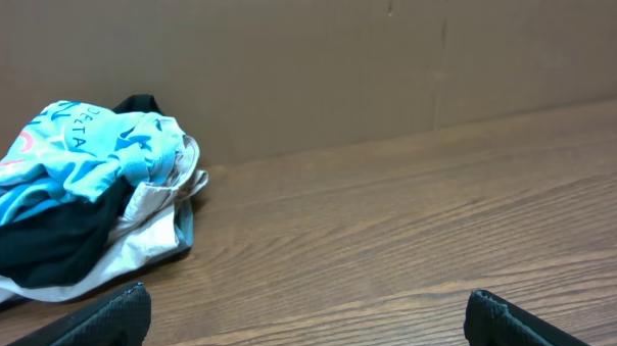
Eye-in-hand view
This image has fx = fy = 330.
Prompt: Along the line the hand is pointing, how far ahead of the fingertips does the garment at (42, 250) lie? Answer in a sentence.
Response: The axial distance from the jaws to the garment at (42, 250) is 0.175 m.

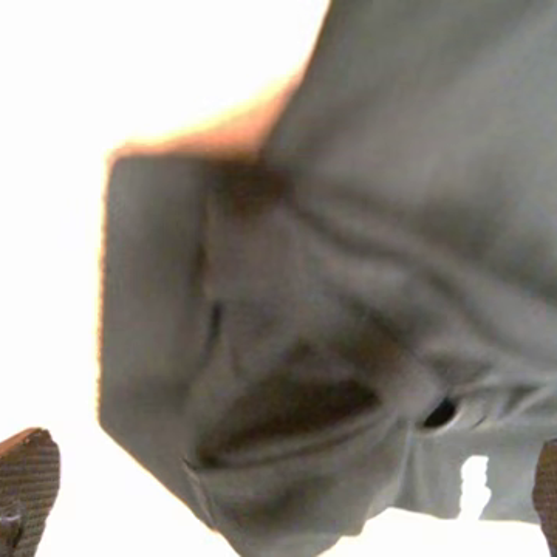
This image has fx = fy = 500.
Prompt: Along the line the hand is pointing, how far ahead of the fingertips does the garment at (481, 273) lie? Answer in a sentence.
Response: The axial distance from the jaws to the garment is 0.124 m.

